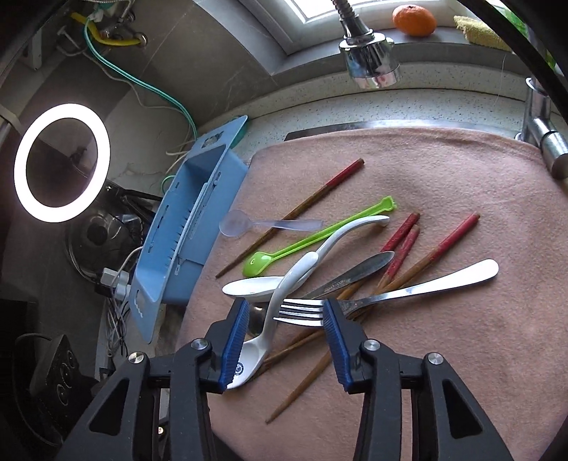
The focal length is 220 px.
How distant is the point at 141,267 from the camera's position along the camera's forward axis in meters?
0.37

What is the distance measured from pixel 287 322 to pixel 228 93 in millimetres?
527

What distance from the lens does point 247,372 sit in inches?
7.25

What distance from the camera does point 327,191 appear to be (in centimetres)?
22.0

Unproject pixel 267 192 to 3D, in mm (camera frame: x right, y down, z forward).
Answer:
(-23, -69, 274)

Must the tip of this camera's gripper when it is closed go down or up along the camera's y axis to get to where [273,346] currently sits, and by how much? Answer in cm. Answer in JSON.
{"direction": "down", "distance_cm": 5.7}

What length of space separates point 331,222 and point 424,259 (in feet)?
0.31

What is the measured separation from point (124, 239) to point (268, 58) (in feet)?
2.30

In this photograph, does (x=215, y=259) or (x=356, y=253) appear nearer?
(x=356, y=253)

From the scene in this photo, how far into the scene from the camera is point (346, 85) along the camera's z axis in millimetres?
307

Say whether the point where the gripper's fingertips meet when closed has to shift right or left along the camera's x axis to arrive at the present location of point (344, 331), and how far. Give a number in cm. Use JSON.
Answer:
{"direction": "right", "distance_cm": 2.5}

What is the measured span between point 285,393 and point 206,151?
0.38 metres

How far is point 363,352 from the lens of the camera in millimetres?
75

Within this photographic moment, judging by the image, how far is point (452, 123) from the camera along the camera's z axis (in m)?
0.19

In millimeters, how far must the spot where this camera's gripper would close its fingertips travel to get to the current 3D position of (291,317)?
42

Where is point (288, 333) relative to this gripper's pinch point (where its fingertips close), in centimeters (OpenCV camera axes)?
(0.2, 4.2, 6.0)

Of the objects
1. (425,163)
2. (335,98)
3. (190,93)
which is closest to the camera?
(425,163)

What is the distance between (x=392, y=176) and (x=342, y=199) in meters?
0.06

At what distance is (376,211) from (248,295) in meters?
0.14

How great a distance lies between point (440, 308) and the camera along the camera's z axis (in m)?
0.12

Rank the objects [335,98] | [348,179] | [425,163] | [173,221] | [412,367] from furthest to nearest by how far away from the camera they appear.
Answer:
1. [173,221]
2. [335,98]
3. [348,179]
4. [425,163]
5. [412,367]

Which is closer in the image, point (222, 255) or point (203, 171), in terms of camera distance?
point (222, 255)

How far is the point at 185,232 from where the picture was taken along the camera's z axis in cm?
26.7

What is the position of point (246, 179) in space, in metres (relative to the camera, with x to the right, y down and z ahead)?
(-0.057, -0.100, 0.313)

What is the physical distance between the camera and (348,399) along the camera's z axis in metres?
0.14

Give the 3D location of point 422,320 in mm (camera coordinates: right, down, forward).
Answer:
(98, 52, 129)

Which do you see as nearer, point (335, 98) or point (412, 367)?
point (412, 367)
